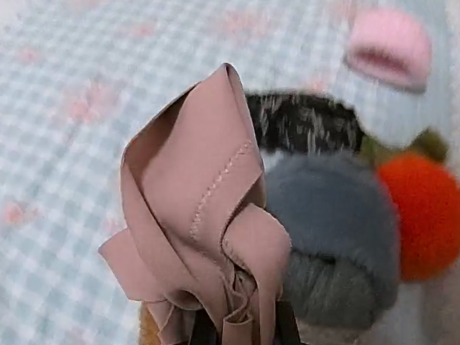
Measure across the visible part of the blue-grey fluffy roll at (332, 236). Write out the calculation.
True span ≈ 8.2 cm
Edge pixels: (329, 154), (337, 327)
Span in pixels = sqrt((337 - 329)^2 + (327 - 154)^2) = 173 px
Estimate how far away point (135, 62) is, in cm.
31.9
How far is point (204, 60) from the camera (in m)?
0.324
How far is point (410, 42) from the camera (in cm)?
30.3
